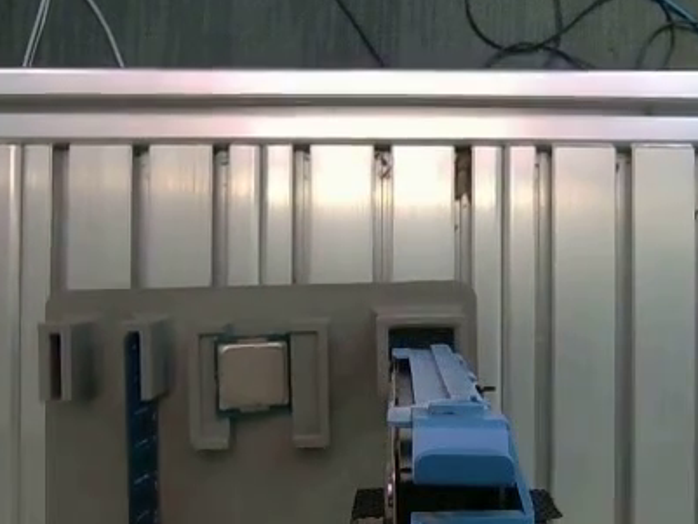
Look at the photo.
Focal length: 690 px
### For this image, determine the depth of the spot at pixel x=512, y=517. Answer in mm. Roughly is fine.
117 millimetres

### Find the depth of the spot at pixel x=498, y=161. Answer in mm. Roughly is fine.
339 millimetres

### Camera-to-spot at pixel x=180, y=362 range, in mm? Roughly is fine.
335 millimetres

